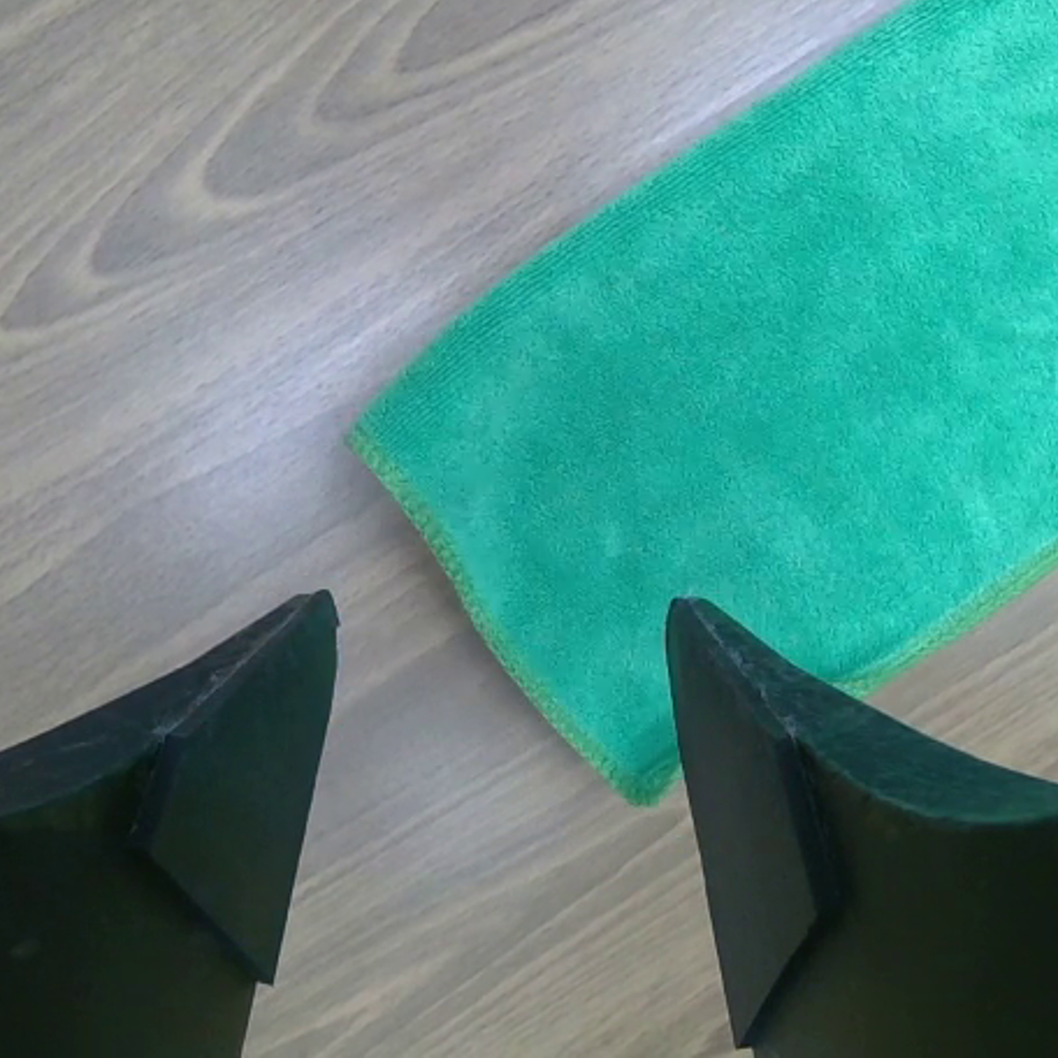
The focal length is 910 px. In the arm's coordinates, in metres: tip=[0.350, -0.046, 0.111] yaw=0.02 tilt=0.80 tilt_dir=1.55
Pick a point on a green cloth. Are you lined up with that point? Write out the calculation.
Green cloth: pixel (938, 314)
Where the gripper would land if it went straight down: (497, 543)
Gap right in the picture ≈ 0.117 m
Gap up in the picture ≈ 0.061 m
Picture right, in the arm's axes = (cos(yaw), sin(yaw)) = (cos(0.02), sin(0.02)) = (1.000, 0.020)
Picture up, in the arm's axes = (-sin(yaw), cos(yaw)) = (-0.020, 1.000)
Move = gap right × picture right + gap up × picture up = 0.117 × (1.000, 0.020) + 0.061 × (-0.020, 1.000) = (0.116, 0.063) m
New position = tip + move = (0.350, -0.046) + (0.116, 0.063) = (0.466, 0.017) m
Length of the move = √(0.116² + 0.063²) = 0.132 m
Lined up (within 0.02 m)? 0.132 ≥ 0.02, so no
